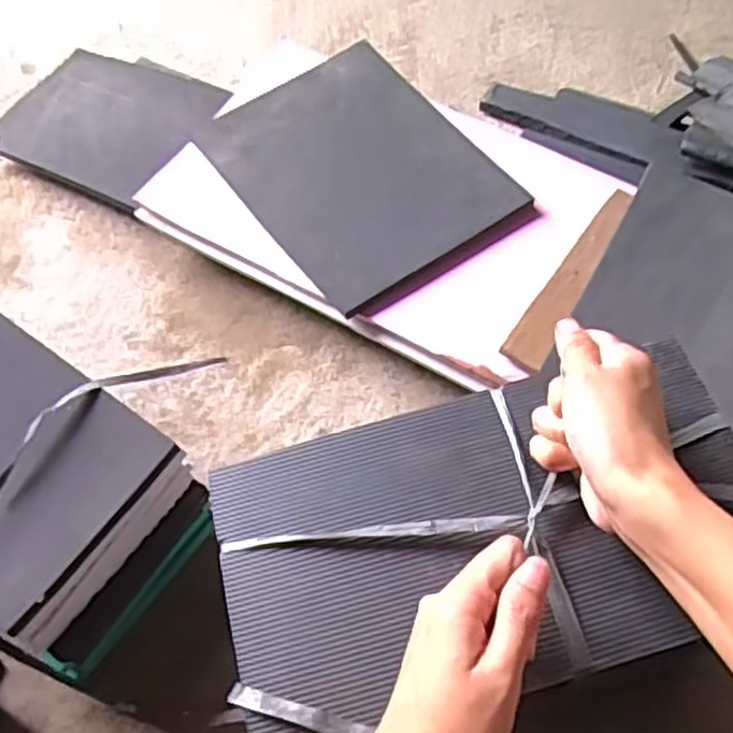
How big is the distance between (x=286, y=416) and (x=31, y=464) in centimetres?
25.0

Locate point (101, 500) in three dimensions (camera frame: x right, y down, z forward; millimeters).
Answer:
(-177, 89, 508)

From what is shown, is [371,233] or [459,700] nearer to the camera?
[459,700]

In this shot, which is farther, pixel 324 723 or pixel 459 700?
pixel 324 723

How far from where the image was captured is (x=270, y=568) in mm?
398

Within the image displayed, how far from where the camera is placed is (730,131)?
0.76m

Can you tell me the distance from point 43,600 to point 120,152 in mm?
538

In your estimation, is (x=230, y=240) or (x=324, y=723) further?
(x=230, y=240)

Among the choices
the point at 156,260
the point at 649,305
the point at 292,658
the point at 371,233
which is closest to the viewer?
the point at 292,658

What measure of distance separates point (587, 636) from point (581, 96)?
0.67 m

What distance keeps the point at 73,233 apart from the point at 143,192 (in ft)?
0.39

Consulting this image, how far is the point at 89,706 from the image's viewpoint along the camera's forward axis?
59.4 cm

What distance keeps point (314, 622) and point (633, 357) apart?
0.21 m

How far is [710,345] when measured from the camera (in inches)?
24.62

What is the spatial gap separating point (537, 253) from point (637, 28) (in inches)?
17.22

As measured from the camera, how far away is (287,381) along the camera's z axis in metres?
0.73

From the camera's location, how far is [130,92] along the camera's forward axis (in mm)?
899

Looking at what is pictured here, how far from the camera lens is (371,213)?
28.93 inches

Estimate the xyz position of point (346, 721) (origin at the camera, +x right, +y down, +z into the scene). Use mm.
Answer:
(-9, 165, 354)

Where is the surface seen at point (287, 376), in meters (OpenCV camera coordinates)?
(-0.076, 0.010, 0.732)

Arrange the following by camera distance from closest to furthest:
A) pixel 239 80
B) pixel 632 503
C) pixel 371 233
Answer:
pixel 632 503 < pixel 371 233 < pixel 239 80

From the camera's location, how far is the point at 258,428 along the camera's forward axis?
0.70m

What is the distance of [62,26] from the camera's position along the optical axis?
1.02 m
